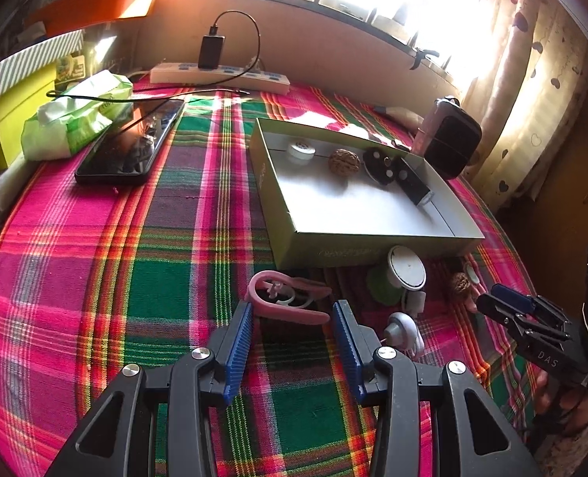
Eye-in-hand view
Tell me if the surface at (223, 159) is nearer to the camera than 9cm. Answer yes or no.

no

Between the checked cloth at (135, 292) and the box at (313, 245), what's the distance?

10.6cm

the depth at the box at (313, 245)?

13.4cm

